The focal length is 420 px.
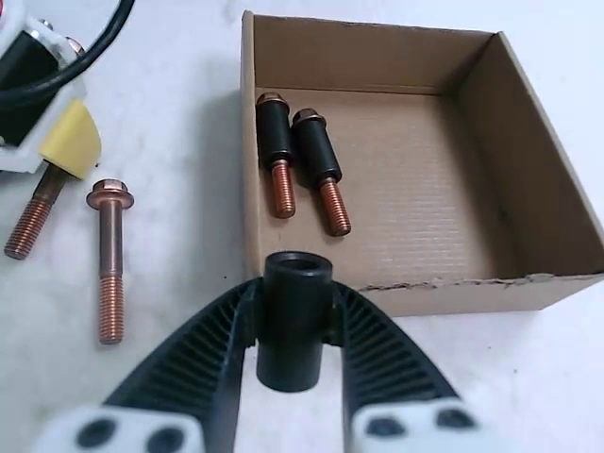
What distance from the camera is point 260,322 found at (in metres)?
0.124

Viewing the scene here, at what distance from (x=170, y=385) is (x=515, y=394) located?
0.167 m

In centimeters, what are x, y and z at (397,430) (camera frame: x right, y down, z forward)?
(1.5, 3.5, 7.2)

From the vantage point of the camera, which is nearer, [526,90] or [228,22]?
[526,90]

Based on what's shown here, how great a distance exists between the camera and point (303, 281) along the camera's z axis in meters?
0.117

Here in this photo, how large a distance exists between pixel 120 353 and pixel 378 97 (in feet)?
0.674

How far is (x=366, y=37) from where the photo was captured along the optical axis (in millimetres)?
238

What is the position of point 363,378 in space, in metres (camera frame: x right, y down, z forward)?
(0.011, 0.032, 0.089)

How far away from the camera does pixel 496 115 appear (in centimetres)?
24.6

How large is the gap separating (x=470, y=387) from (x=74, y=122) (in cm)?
20.3

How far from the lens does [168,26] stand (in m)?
0.281

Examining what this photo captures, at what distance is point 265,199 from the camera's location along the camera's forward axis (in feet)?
0.729

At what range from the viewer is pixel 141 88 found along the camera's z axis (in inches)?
9.85

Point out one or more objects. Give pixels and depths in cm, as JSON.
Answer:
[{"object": "cardboard box", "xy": [395, 294], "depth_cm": 16.9}, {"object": "black sleeve", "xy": [293, 329], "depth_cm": 12.0}, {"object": "spare bolt", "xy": [109, 254], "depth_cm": 18.8}]

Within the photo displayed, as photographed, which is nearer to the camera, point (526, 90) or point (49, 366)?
point (49, 366)

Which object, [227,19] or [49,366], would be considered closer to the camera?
[49,366]

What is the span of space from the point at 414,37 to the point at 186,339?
8.39 inches

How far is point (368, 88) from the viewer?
269mm
